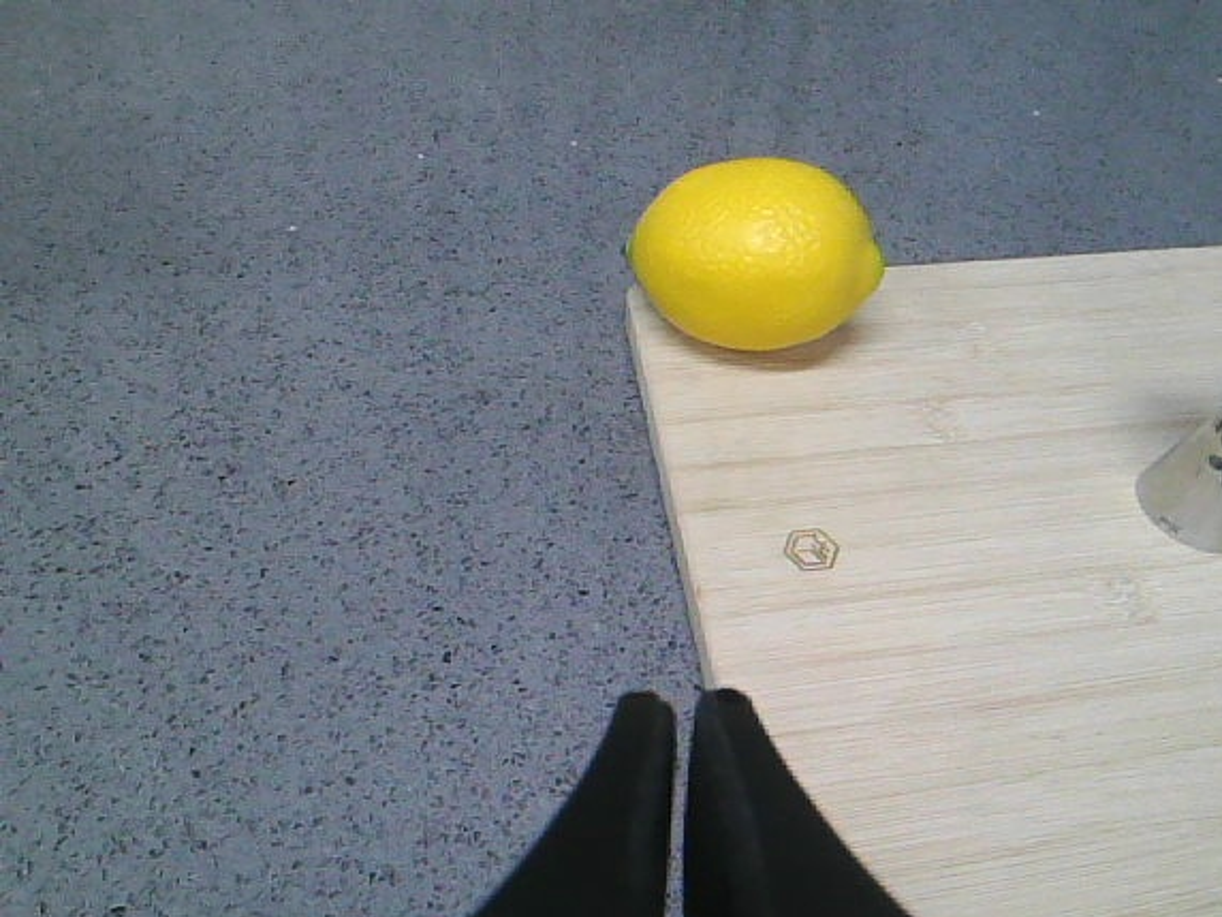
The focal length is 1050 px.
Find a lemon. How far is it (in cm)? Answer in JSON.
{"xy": [757, 255], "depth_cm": 34.6}
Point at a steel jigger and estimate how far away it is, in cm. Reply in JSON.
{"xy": [1208, 490], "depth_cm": 33.8}
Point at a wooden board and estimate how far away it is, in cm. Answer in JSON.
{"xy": [1079, 727], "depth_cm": 29.9}
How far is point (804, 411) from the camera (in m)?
0.37
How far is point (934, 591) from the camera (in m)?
0.33
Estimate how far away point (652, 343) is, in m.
0.39
